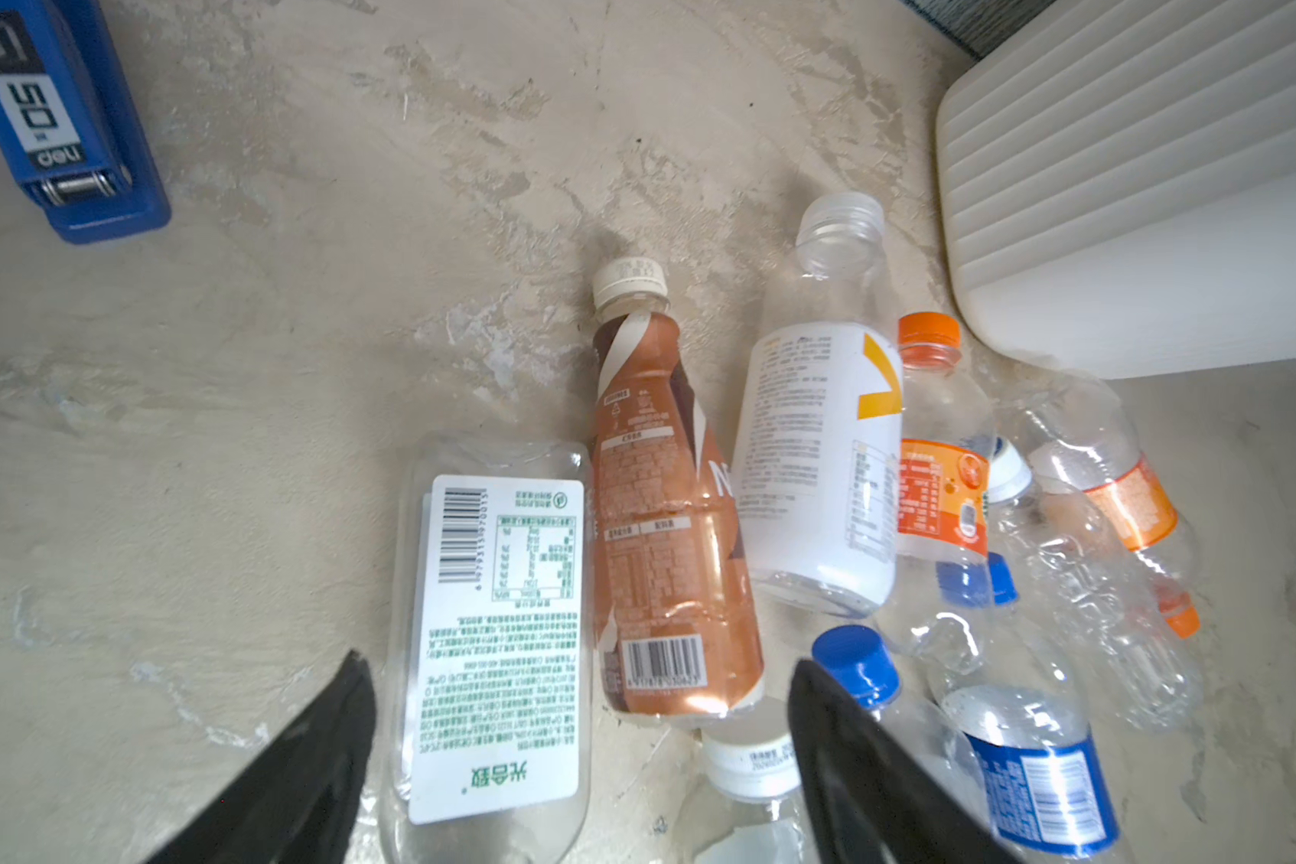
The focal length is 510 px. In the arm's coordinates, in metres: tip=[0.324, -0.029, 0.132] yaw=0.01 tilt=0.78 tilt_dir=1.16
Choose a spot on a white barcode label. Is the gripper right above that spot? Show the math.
White barcode label: pixel (492, 637)
Where the gripper would land: (486, 616)
Gap right in the picture ≈ 0.003 m
Gap up in the picture ≈ -0.007 m
Picture right, in the arm's axes = (cos(yaw), sin(yaw)) = (cos(0.01), sin(0.01)) = (1.000, 0.010)
Picture up, in the arm's axes = (-sin(yaw), cos(yaw)) = (-0.010, 1.000)
Move = gap right · picture right + gap up · picture up = 0.003 · (1.000, 0.010) + (-0.007) · (-0.010, 1.000) = (0.003, -0.007) m
New position = tip + move = (0.324, -0.029) + (0.003, -0.007) = (0.327, -0.036) m
Distance to move = √(0.003² + (-0.007)²) = 0.008 m
Lined up (within 0.02 m)? 0.008 < 0.02, so yes
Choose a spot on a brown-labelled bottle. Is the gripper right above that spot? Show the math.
Brown-labelled bottle: pixel (669, 533)
Where the gripper would land: (486, 616)
Gap right in the picture ≈ 0.058 m
Gap up in the picture ≈ 0.022 m
Picture right, in the arm's axes = (cos(yaw), sin(yaw)) = (cos(0.01), sin(0.01)) = (1.000, 0.010)
Picture up, in the arm's axes = (-sin(yaw), cos(yaw)) = (-0.010, 1.000)
Move = gap right · picture right + gap up · picture up = 0.058 · (1.000, 0.010) + 0.022 · (-0.010, 1.000) = (0.058, 0.023) m
New position = tip + move = (0.324, -0.029) + (0.058, 0.023) = (0.382, -0.006) m
Distance to move = √(0.058² + 0.023²) = 0.062 m
Lined up (within 0.02 m)? 0.062 ≥ 0.02, so no
